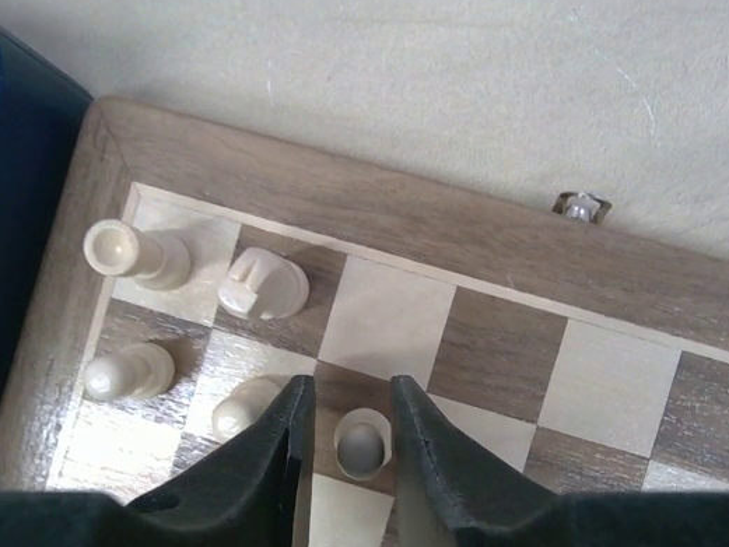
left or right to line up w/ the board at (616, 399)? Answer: Right.
